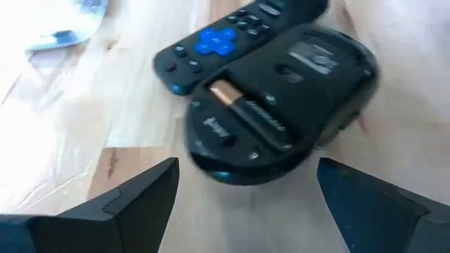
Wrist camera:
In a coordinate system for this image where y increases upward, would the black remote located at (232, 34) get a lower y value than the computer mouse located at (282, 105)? No.
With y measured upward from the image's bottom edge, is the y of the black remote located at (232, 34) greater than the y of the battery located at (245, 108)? Yes.
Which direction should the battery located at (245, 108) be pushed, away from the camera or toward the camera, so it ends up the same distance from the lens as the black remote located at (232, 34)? Away from the camera.
